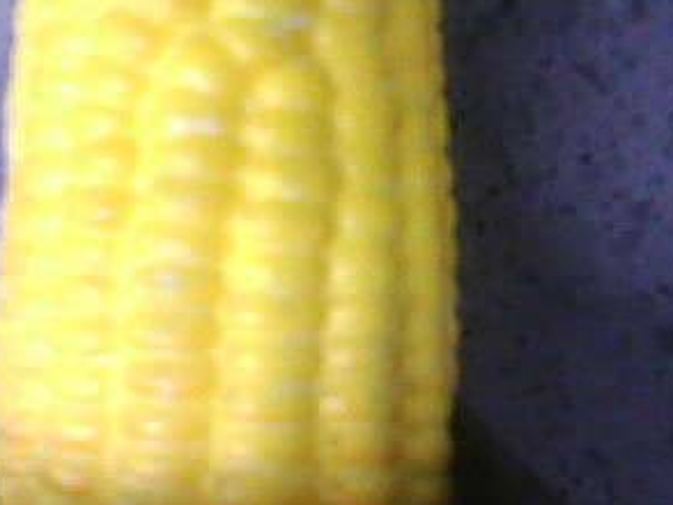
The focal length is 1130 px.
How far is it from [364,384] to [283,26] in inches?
1.21

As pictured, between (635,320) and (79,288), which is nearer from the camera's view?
(79,288)

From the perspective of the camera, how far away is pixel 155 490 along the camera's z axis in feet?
0.292

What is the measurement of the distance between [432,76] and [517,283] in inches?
1.74

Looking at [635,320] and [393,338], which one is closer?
[393,338]

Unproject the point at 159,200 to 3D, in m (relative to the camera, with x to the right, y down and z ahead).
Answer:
(-0.014, -0.004, 0.092)

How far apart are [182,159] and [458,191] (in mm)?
60

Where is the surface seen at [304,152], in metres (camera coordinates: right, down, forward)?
(-0.003, -0.008, 0.094)

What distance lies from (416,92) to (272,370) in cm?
3.0

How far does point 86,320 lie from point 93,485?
1.3cm

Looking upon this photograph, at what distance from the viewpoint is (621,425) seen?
0.144 meters

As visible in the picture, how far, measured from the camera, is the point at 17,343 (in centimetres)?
9.4

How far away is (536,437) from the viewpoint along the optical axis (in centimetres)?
14.5

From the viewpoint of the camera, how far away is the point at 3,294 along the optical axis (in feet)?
0.320

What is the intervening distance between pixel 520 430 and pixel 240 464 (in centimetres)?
6.4

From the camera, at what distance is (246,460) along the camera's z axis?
0.294ft

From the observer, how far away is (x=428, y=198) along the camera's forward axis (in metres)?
0.104

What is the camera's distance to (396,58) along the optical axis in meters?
0.103

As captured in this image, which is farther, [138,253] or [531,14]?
[531,14]

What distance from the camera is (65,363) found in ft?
0.300

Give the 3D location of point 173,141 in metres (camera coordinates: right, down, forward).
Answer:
(-0.013, -0.009, 0.092)
